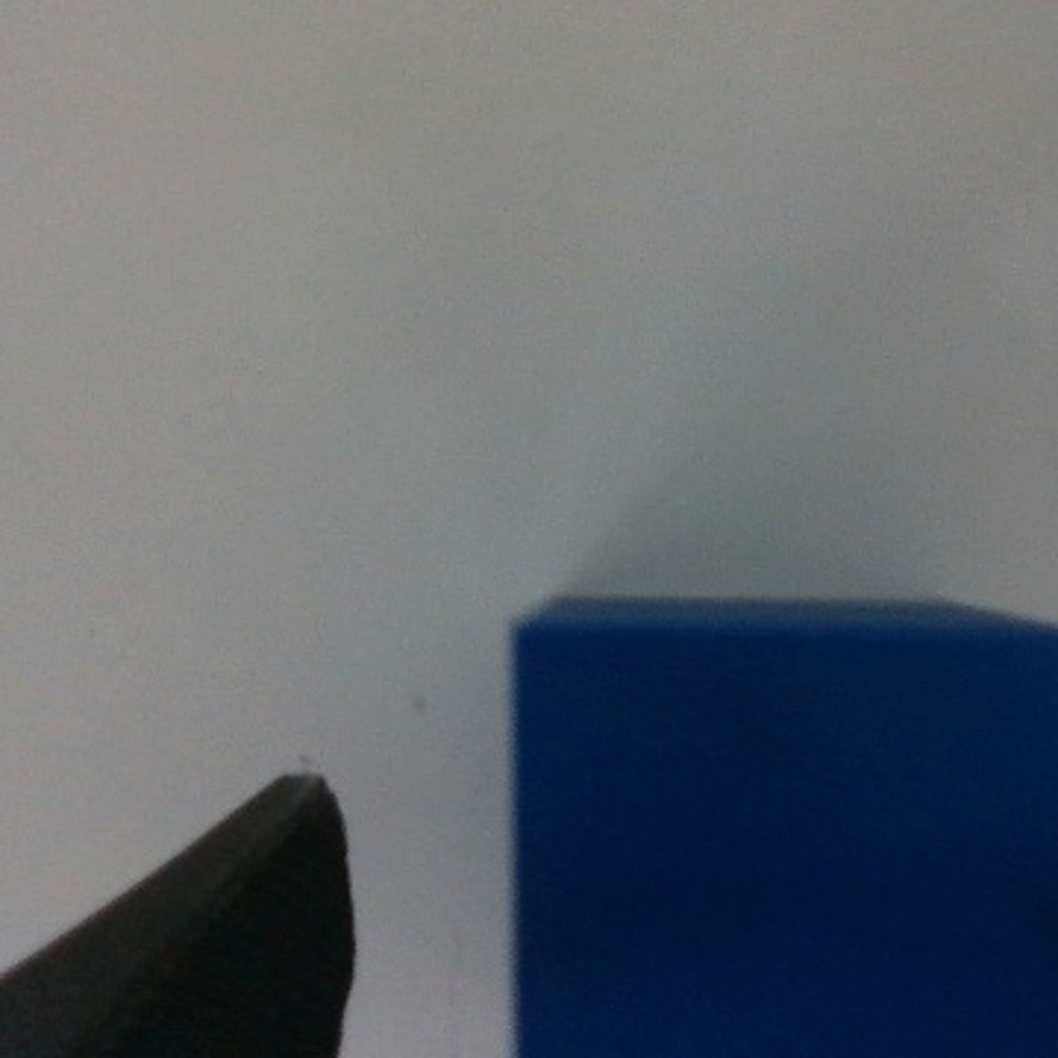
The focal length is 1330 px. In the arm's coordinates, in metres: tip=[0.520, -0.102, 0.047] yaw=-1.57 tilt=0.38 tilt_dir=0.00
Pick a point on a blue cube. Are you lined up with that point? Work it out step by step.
Blue cube: pixel (803, 833)
Going straight down, the gripper lands at: (756, 877)
Offset right in the picture: about 0.004 m
Offset up in the picture: about 0.004 m
Picture right, in the arm's axes = (cos(yaw), sin(yaw)) = (cos(-1.57), sin(-1.57)) = (0.001, -1.000)
Picture up, in the arm's axes = (-sin(yaw), cos(yaw)) = (1.000, 0.001)
Move = offset right * picture right + offset up * picture up = 0.004 * (0.001, -1.000) + 0.004 * (1.000, 0.001) = (0.004, -0.004) m
Goal = tip + move = (0.520, -0.102) + (0.004, -0.004) = (0.524, -0.106) m
Distance to move = sqrt(0.004^2 + (-0.004)^2) = 0.006 m
Lined up (within 0.02 m)? 0.006 < 0.02, so yes
